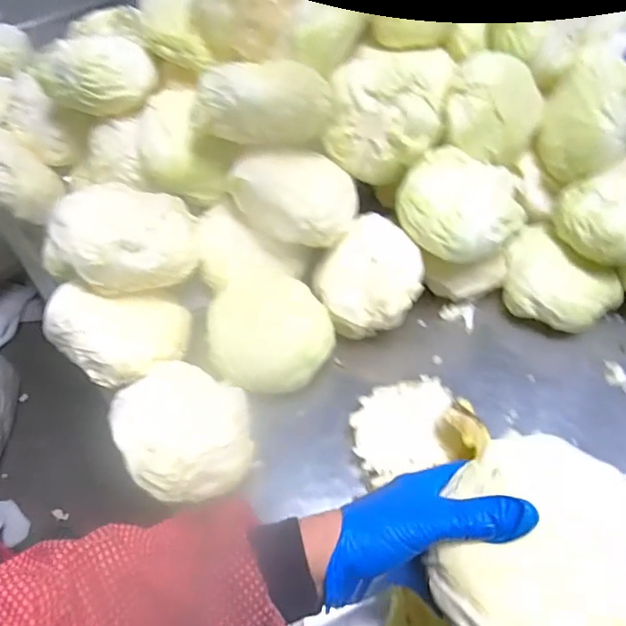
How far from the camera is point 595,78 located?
63.7 cm

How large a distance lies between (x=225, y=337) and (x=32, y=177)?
40.3 centimetres

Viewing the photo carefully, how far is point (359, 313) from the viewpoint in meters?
0.638

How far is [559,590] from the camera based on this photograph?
0.276 metres

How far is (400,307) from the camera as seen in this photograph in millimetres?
628

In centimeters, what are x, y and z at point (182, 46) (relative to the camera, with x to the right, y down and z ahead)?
(-16.9, -34.5, 68.6)

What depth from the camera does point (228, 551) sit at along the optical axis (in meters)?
0.295

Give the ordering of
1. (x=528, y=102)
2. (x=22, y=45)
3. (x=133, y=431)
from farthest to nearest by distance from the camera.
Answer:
(x=22, y=45), (x=528, y=102), (x=133, y=431)

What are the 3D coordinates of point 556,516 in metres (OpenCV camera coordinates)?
(0.134, 0.112, 0.291)

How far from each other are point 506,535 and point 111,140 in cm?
66.1

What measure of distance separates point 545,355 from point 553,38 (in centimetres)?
40.3

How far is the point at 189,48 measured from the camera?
2.254ft

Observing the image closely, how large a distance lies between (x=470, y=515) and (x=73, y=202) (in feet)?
1.670

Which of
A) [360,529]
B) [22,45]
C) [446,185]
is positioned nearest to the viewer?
[360,529]

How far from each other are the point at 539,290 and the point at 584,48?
336mm

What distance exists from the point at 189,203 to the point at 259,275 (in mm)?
181

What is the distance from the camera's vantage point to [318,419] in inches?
24.46

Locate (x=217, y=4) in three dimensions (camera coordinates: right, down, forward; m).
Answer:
(-0.117, -0.375, 0.645)

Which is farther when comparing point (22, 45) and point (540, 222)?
point (22, 45)

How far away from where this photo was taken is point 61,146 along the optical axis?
78.3 cm

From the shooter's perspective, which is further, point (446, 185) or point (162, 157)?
point (162, 157)

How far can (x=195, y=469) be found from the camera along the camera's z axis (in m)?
0.523
